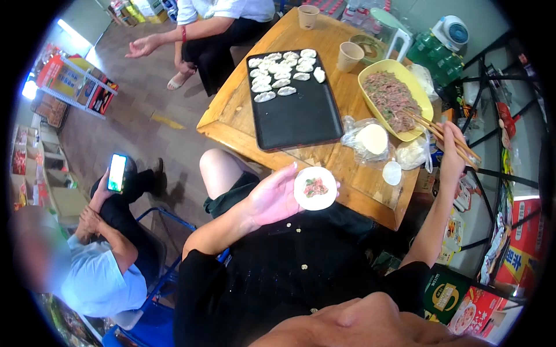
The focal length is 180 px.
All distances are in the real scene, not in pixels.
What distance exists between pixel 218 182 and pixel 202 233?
22.3 cm

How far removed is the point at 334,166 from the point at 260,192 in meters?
0.25

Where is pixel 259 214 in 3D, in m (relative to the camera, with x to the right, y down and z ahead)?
(-0.038, 0.062, 0.292)

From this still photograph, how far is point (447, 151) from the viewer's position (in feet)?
0.71

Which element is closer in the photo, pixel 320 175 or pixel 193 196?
pixel 320 175

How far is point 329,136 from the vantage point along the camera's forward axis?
0.45 meters

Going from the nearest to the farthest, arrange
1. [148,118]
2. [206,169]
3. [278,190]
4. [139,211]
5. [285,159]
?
[278,190]
[285,159]
[206,169]
[139,211]
[148,118]

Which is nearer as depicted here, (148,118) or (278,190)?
(278,190)

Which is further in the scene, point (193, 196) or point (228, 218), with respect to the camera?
point (193, 196)

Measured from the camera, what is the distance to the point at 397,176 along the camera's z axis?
0.45 m

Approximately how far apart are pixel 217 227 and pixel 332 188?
0.23 metres

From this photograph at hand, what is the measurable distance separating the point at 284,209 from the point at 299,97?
1.051 ft

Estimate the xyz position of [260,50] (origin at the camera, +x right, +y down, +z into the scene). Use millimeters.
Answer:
(-73, -418, 477)

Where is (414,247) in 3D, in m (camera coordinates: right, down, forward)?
(0.338, 0.180, 0.334)

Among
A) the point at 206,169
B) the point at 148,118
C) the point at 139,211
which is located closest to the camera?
the point at 206,169

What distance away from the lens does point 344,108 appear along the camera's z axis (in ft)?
1.52

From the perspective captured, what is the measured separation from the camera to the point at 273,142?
44.8cm

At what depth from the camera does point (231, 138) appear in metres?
0.45

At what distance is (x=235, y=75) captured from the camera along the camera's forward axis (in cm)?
46.6

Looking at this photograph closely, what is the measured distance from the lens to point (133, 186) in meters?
0.79

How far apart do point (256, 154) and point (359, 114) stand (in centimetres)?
31.7

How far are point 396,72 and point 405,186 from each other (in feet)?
1.21

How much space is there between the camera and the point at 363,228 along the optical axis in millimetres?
530
